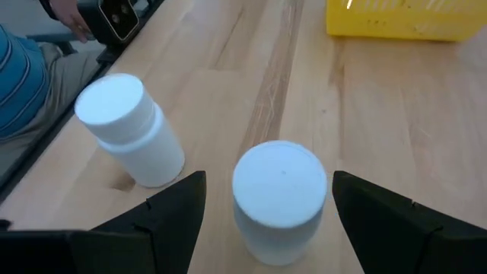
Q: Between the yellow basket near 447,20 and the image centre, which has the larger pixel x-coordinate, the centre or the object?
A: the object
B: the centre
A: A
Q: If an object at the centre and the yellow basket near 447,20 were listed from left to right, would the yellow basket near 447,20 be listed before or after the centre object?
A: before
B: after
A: B
